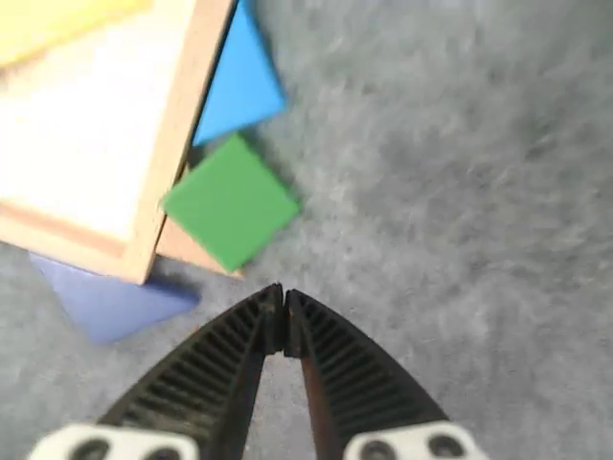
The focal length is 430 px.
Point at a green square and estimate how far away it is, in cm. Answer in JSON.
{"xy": [231, 203], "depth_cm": 15.3}
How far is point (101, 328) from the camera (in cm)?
18.2
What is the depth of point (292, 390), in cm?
19.9
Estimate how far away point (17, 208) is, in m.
0.16
